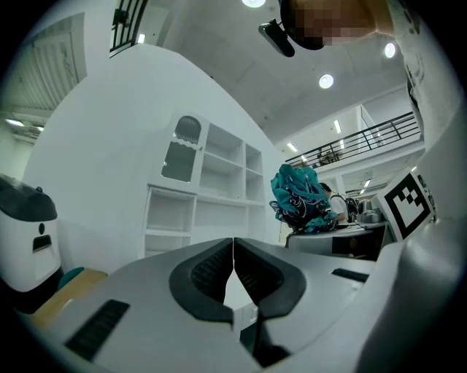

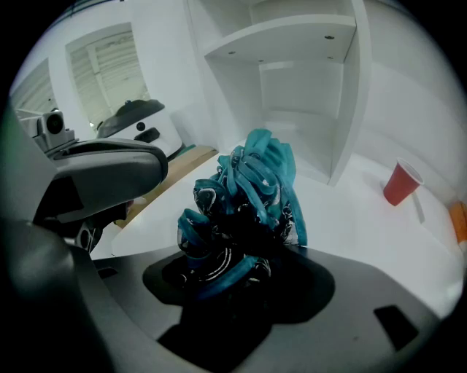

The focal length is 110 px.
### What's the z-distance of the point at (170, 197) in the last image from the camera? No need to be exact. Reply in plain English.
The camera's distance to the point at (170, 197) in the last image comes out to 22 cm.

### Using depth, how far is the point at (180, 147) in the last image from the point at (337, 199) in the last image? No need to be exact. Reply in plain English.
Straight-line distance, the point at (180, 147) in the last image to the point at (337, 199) in the last image: 89 cm.

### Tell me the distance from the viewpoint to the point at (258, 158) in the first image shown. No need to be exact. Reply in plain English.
The picture puts the point at (258, 158) in the first image shown at a depth of 130 cm.

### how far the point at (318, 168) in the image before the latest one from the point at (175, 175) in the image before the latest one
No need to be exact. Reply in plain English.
The 3D distance between the point at (318, 168) in the image before the latest one and the point at (175, 175) in the image before the latest one comes to 538 cm.

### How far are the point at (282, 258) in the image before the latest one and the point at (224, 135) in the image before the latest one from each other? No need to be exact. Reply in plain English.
The estimated distance from the point at (224, 135) in the image before the latest one to the point at (282, 258) in the image before the latest one is 115 cm.

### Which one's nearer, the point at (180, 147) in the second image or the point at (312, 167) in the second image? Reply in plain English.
From the camera's viewpoint, the closer of the point at (180, 147) in the second image and the point at (312, 167) in the second image is the point at (312, 167) in the second image.

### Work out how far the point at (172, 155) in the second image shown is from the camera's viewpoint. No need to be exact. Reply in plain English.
The z-distance from the camera to the point at (172, 155) in the second image shown is 69 cm.

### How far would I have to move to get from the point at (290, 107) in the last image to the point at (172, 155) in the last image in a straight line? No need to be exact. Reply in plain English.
The segment joining the point at (290, 107) in the last image and the point at (172, 155) in the last image has a length of 73 cm.

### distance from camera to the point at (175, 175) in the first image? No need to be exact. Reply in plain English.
From where the picture was taken, the point at (175, 175) in the first image is about 64 cm away.

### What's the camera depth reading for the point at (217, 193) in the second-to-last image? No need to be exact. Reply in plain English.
Relative to the camera, the point at (217, 193) in the second-to-last image sits at a depth of 110 cm.

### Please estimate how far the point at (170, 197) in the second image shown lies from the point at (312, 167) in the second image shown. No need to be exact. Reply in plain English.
The distance separating the point at (170, 197) in the second image shown and the point at (312, 167) in the second image shown is roughly 32 cm.

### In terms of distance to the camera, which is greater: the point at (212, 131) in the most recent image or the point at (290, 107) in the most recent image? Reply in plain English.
Between the point at (212, 131) in the most recent image and the point at (290, 107) in the most recent image, the one lying at greater depth is the point at (212, 131) in the most recent image.

